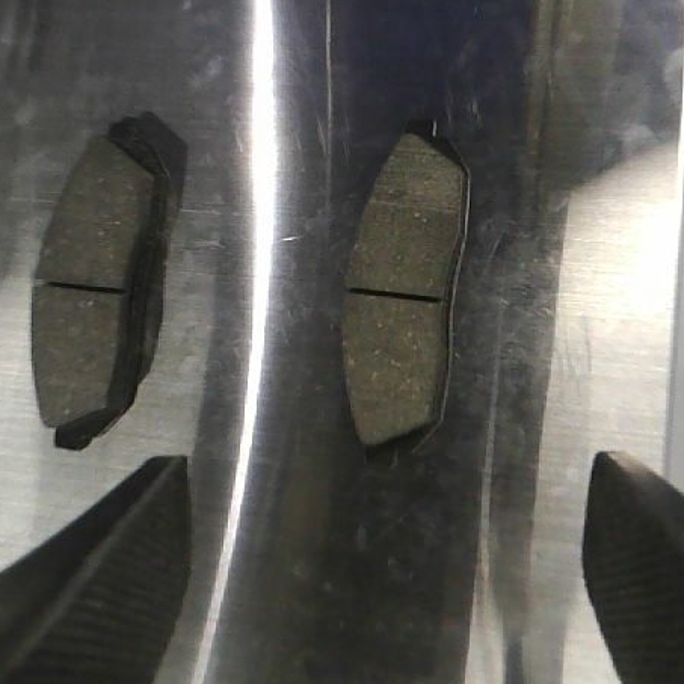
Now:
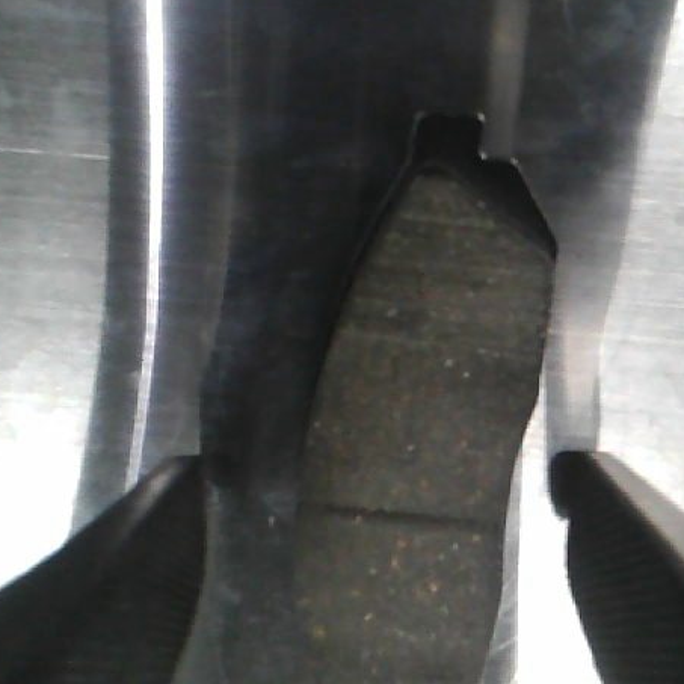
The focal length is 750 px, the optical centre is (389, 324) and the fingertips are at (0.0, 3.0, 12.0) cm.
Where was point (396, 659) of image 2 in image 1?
[390, 377]
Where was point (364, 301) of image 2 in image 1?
[379, 186]
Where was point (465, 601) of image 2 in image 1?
[425, 342]
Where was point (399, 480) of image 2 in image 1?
[393, 274]
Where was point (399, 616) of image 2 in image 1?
[392, 351]
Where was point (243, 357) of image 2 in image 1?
[325, 236]
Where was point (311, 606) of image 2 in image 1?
[348, 346]
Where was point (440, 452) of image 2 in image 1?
[412, 260]
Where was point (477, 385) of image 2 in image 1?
[429, 225]
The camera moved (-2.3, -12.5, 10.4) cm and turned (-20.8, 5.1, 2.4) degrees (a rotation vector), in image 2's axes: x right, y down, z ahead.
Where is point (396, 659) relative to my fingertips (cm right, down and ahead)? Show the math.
Same point in image 1: (390, 377)
Lens distortion: small
Corrected for the turn = (390, 377) rotated by (20.8, -5.1, -2.4) degrees = (317, 99)
Shift in y = 99 - 659 = -560 px
Pixels from centre = 99 - 324 = -225 px
Depth = (focal length × move down - pixels from centre × move ahead) / shift = (750 × (-12.5) - (-225) × 10.4) / (-560) = (-9375 - (-2340)) / (-560) = -7035 / (-560) = 12.6 cm
Right of the camera = (x - centre x) × depth / focal length = (396 - 389) × 12.6 / 750 = 0.1 cm
Down from the camera = (y - centre y) × depth / focal length = (659 - 324) × 12.6 / 750 = 5.6 cm
From the fingertips = (right, down, depth) - fingertips = (0.1, 5.6, 12.6) - (0.0, 3.0, 12.0) = (0.1, 2.6, 0.6) cm
Would the fingertips close on that exact spot? no
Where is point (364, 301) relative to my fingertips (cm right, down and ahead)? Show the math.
Same point in image 1: (379, 186)
Lens distortion: small
Corrected for the turn = (379, 186) rotated by (20.8, -5.1, -2.4) degrees = (292, -131)
Shift in y = -131 - 301 = -432 px
Pixels from centre = -131 - 324 = -455 px
Depth = (focal length × move down - pixels from centre × move ahead) / shift = (750 × (-12.5) - (-455) × 10.4) / (-432) = (-9375 - (-4732)) / (-432) = -4643 / (-432) = 10.7 cm
Right of the camera = (x - centre x) × depth / focal length = (364 - 389) × 10.7 / 750 = -0.4 cm
Down from the camera = (y - centre y) × depth / focal length = (301 - 324) × 10.7 / 750 = -0.3 cm
From the fingertips = (right, down, depth) - fingertips = (-0.4, -0.3, 10.7) - (0.0, 3.0, 12.0) = (-0.4, -3.3, -1.3) cm
Would the fingertips close on that exact spot? no
